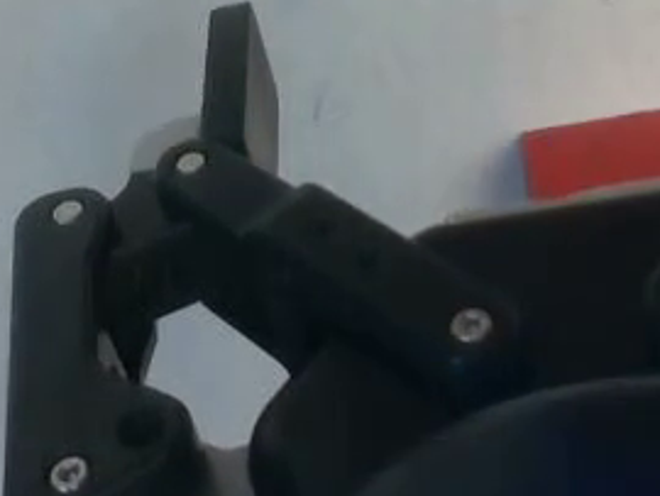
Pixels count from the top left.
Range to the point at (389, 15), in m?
Approximately 0.394 m.

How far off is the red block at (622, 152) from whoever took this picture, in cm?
40.9 cm, roughly.

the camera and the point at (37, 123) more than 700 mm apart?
No.

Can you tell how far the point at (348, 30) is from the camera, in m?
Looks like 0.396 m.

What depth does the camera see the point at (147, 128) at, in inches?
16.3 in or so.

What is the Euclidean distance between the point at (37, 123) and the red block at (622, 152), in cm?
Roughly 16.2 cm in a straight line.

